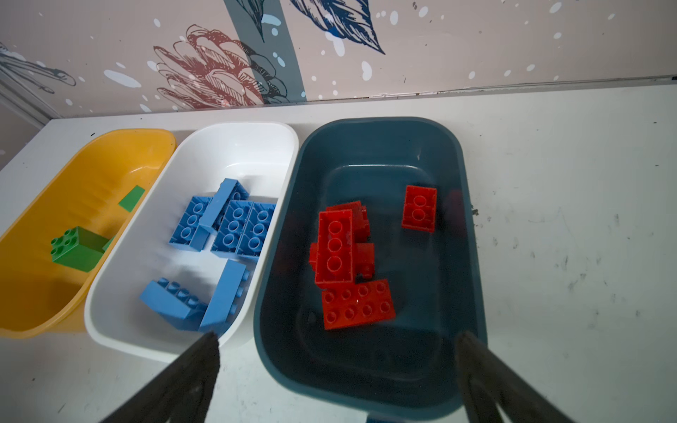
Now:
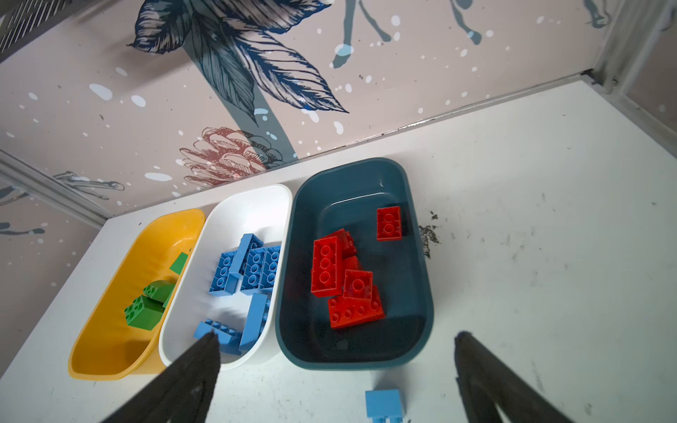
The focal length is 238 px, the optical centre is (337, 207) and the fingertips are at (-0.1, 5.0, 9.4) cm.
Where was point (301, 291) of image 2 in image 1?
[292, 268]
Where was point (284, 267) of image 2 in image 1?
[276, 235]
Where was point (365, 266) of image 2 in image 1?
[381, 257]
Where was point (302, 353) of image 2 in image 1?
[281, 356]
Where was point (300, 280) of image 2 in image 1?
[293, 256]
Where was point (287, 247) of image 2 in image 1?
[284, 209]
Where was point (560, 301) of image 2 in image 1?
[625, 357]
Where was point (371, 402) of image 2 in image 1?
out of view
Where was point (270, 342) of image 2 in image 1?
[243, 331]
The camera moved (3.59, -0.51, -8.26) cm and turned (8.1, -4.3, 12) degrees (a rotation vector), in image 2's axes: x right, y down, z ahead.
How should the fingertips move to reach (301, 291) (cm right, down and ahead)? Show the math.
Same point in image 1: (292, 268)
Lens distortion: small
With the camera's turn undone = (292, 268) rotated by (-8.1, 4.3, -12) degrees = (326, 311)
Disparity in x = 326 - 301 = 25 px
Pixels from centre = 326 - 337 = -11 px
Depth = (focal length * move right - pixels from centre * move ahead) / disparity = (238 * 3.59 - (-11) * (-8.26)) / 25 = (854.42 - 90.86) / 25 = 763.56 / 25 = 30.5 cm
Right of the camera ~ -4.6 cm
Down from the camera ~ 10.0 cm
Offset = (right, down, depth) - fingertips = (-4.6, 10.0, 30.5) - (-0.1, 5.0, 9.4) = (-4.5, 5.0, 21.1) cm
Between the fingers? no
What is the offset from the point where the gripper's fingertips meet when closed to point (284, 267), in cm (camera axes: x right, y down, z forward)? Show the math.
Same point in image 1: (276, 235)
Lens distortion: small
With the camera's turn undone = (276, 235) rotated by (-8.1, 4.3, -12) degrees = (304, 280)
Disparity in x = 304 - 284 = 20 px
Pixels from centre = 304 - 337 = -33 px
Depth = (focal length * move right - pixels from centre * move ahead) / disparity = (238 * 3.59 - (-33) * (-8.26)) / 20 = (854.42 - 272.58) / 20 = 581.84 / 20 = 29.1 cm
Right of the camera ~ -6.5 cm
Down from the camera ~ 6.8 cm
Offset = (right, down, depth) - fingertips = (-6.5, 6.8, 29.1) - (-0.1, 5.0, 9.4) = (-6.4, 1.8, 19.7) cm
Between the fingers? no
